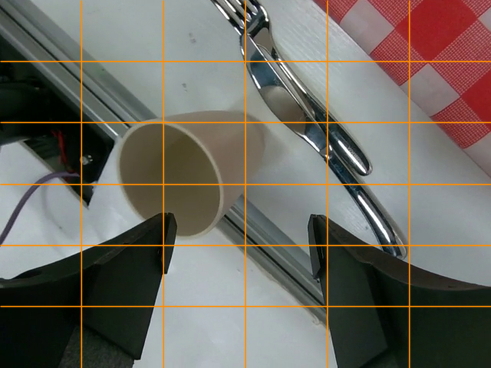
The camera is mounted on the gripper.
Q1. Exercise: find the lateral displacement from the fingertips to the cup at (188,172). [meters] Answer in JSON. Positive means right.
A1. {"right_m": -0.046}

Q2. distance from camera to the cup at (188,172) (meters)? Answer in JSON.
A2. {"value_m": 0.243}

